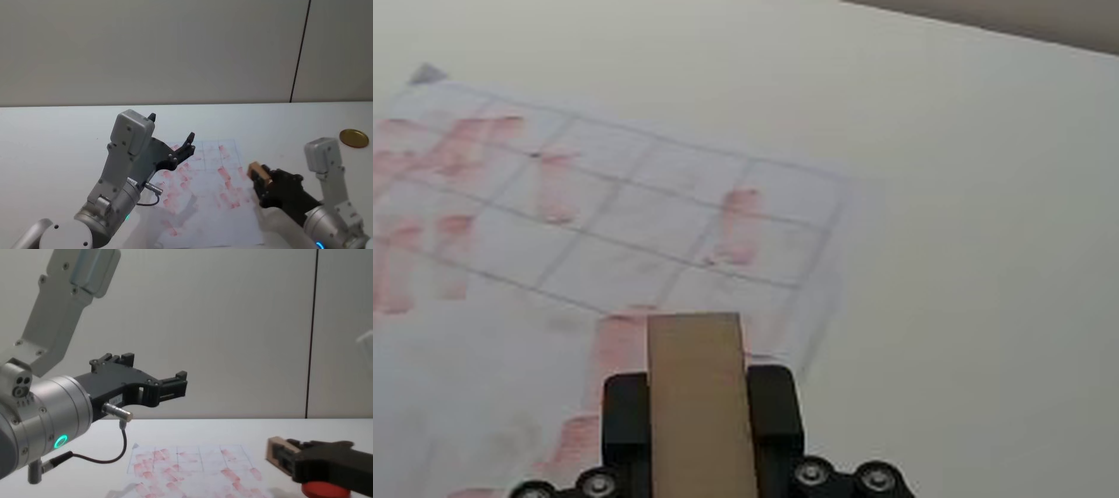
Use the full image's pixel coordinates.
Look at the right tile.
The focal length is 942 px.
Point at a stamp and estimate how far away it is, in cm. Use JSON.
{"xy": [700, 465], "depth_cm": 15.4}
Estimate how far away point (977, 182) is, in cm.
35.6
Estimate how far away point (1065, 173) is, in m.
0.360
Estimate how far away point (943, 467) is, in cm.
25.1
